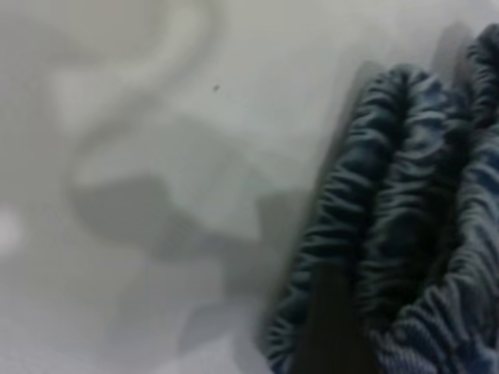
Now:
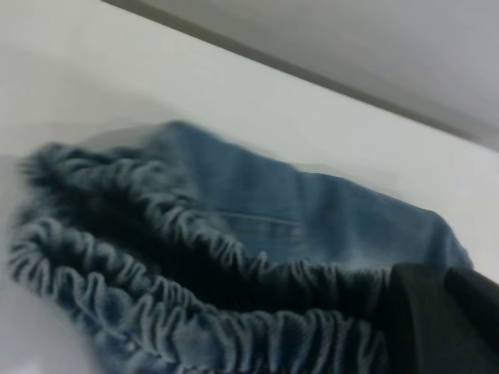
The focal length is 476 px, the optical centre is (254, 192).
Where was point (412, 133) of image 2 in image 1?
out of view
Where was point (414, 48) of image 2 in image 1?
out of view
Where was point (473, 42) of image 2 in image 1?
out of view
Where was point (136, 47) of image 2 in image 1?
out of view
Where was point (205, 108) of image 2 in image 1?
out of view
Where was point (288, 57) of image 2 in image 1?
out of view
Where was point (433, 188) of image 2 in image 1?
out of view
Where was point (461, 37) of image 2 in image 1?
out of view
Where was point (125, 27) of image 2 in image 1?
out of view
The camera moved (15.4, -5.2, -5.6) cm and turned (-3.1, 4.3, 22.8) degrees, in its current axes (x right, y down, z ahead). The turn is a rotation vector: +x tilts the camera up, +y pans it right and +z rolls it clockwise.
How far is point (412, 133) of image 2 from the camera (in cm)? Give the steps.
Same point in image 1: out of view, so can't triangulate
Depth by eye ~ 50.6 cm
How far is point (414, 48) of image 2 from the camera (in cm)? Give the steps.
Same point in image 1: out of view, so can't triangulate
Depth by eye ~ 46.0 cm
